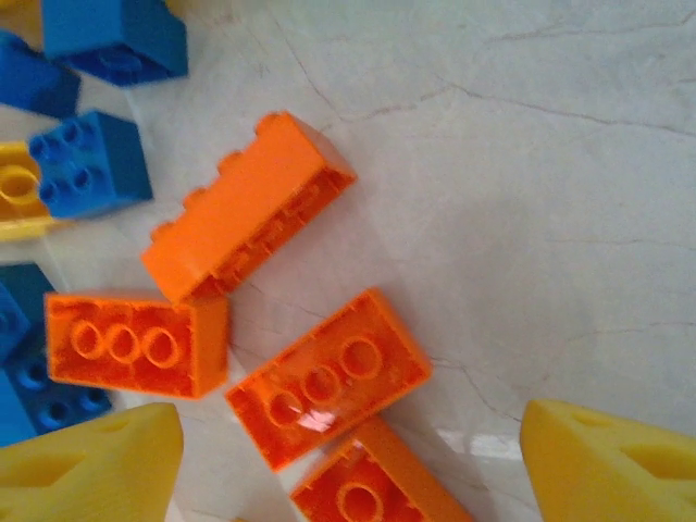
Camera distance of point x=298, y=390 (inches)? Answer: Roughly 5 inches from the viewpoint.
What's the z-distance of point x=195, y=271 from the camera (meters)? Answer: Point x=195, y=271 sits about 0.12 meters away.
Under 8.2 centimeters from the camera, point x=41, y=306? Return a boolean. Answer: false
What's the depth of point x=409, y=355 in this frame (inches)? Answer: Looks like 5 inches.
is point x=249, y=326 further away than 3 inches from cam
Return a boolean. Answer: true
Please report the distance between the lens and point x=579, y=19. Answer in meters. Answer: Looks like 0.12 meters.
